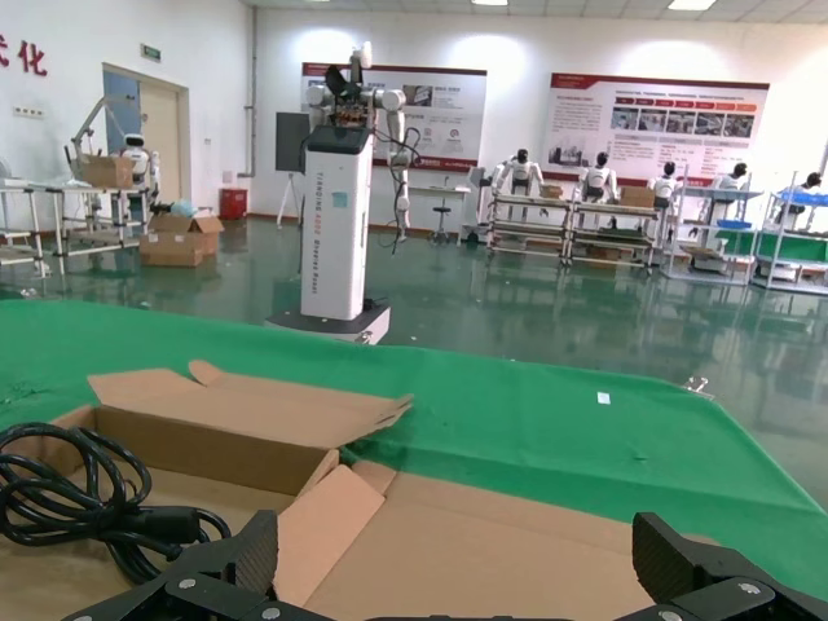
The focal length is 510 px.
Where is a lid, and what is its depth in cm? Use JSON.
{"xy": [277, 410], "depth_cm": 59.3}
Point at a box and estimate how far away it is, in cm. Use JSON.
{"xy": [110, 174], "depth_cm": 458.7}
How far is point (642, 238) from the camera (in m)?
5.834
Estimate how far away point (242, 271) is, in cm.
472.9
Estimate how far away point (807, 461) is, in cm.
219.9
